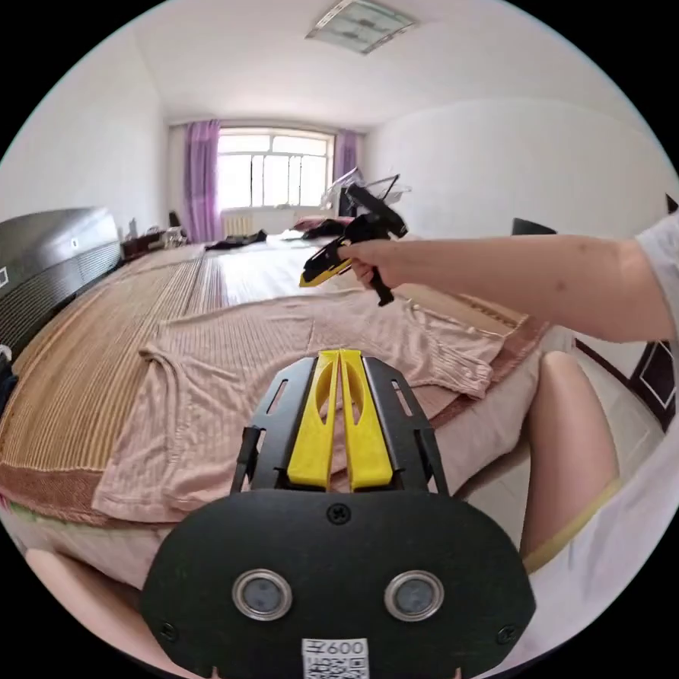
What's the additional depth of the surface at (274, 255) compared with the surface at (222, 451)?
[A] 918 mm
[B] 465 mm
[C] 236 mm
[A]

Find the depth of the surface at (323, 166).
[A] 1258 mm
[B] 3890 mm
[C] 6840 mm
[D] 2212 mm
[B]

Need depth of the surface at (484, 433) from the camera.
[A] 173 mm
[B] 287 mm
[B]

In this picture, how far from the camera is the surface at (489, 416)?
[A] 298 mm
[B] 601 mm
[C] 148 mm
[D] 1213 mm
[A]

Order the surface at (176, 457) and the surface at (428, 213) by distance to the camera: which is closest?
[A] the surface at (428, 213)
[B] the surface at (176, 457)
[B]

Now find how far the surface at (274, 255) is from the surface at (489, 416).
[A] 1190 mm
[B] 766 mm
[A]

